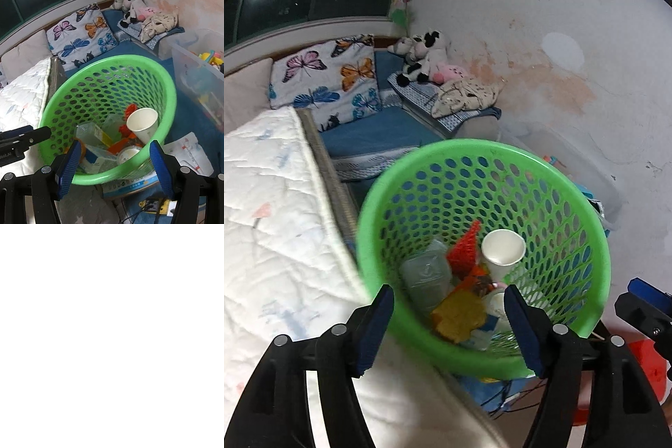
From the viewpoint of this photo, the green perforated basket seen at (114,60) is 29.8 centimeters away.
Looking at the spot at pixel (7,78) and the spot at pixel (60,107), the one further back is the spot at pixel (7,78).
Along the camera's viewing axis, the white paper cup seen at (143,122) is 32.0 centimeters out.
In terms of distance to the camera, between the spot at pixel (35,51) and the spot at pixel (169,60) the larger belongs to the spot at pixel (35,51).
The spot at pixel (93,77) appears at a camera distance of 33.4 centimeters.
